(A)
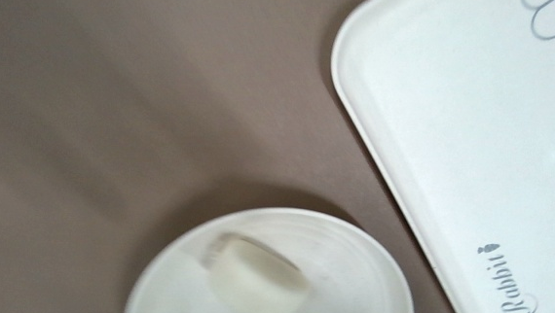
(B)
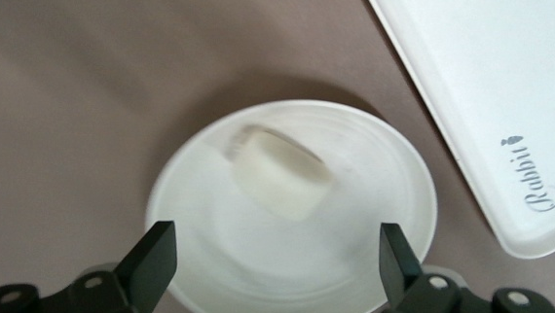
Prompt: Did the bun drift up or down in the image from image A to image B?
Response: up

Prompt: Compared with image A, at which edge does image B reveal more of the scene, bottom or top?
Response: bottom

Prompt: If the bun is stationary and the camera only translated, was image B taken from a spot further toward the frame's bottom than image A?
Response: yes

